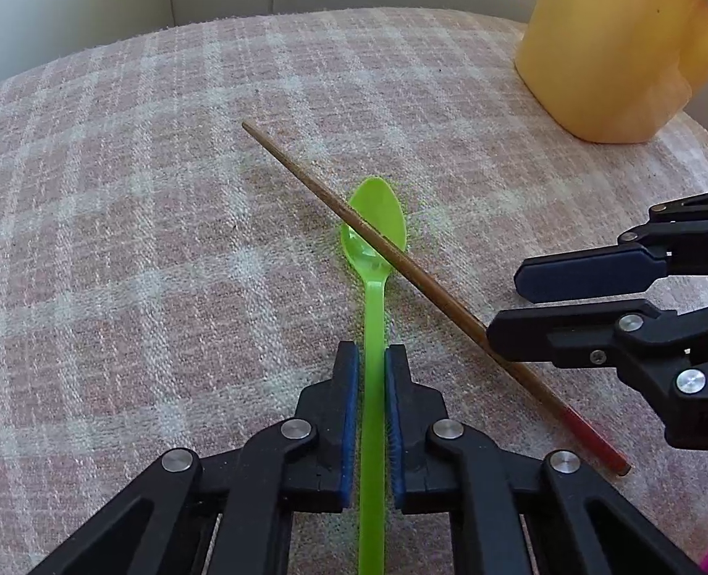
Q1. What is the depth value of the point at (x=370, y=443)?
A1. about 4.3 inches

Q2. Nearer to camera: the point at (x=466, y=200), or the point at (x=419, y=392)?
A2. the point at (x=419, y=392)

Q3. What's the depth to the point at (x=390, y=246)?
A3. about 5.3 inches

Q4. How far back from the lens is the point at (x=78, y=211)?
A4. about 5.1 inches

